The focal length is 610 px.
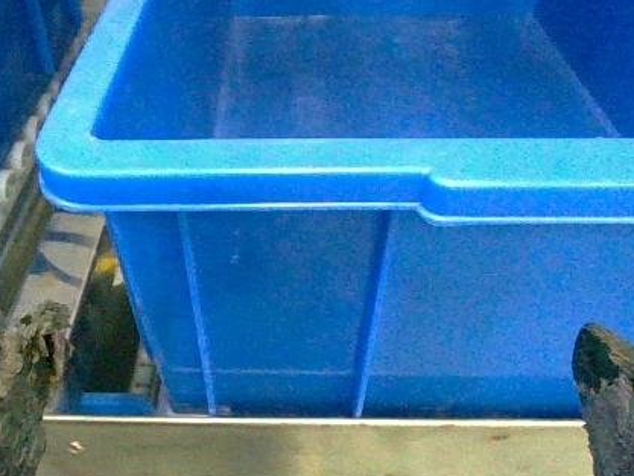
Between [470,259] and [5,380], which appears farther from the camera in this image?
[470,259]

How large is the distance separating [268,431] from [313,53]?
0.398 meters

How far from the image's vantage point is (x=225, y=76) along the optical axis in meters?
0.533

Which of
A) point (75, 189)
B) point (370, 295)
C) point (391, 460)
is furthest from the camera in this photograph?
point (391, 460)

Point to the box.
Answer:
(417,154)

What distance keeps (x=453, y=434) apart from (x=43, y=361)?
0.219m

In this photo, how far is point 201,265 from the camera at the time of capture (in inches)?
8.37

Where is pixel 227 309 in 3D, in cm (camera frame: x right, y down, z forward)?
(-3.5, 2.7, 23.4)

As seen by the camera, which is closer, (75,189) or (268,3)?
(75,189)

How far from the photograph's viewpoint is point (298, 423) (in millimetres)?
268

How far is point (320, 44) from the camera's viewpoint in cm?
58.4

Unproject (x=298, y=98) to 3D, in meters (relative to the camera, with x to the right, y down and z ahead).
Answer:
(-0.016, -0.122, 0.522)

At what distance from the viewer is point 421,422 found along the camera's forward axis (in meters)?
0.268

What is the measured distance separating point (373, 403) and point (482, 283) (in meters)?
0.100

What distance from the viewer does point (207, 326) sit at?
0.244 meters

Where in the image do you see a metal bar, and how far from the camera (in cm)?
[236,438], 27.7 cm

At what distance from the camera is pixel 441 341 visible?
0.250 metres

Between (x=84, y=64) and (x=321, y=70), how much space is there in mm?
363

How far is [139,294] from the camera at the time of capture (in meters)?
0.226
